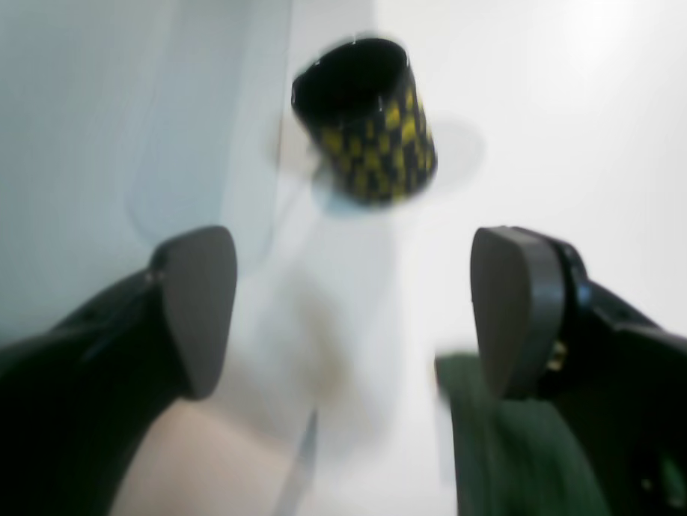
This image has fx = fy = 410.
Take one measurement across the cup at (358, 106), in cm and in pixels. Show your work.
Physical size ≈ 10.6 cm
Edges: (338, 46), (390, 202)
Size in pixels = √((390 - 338)² + (202 - 46)²) = 164 px
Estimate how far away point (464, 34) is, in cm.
34.1
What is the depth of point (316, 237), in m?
0.326
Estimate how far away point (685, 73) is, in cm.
25.4
